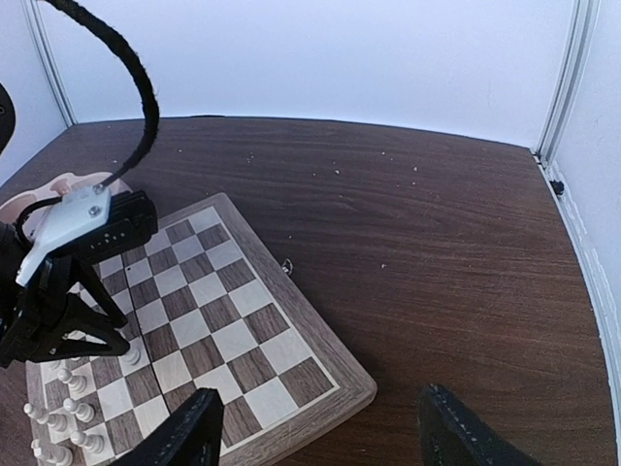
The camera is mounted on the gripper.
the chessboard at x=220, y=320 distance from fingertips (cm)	19.1
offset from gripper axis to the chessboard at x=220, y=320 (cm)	left 8.2, then down 8.9
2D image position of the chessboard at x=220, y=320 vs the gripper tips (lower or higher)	higher
